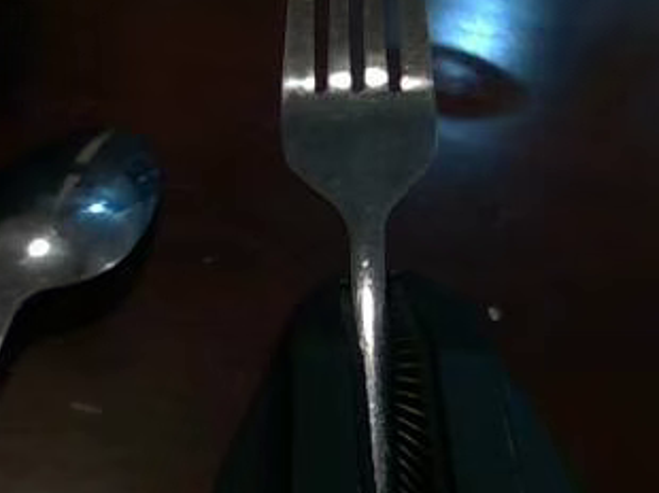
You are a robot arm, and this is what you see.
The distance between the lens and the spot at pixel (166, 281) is 19 centimeters.
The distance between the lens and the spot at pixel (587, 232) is 23 centimeters.
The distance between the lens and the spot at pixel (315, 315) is 9 centimeters.
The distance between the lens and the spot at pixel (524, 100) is 26 centimeters.
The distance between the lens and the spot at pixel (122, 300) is 19 centimeters.
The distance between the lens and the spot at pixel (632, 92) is 28 centimeters.
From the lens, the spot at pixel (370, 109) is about 14 centimeters away.
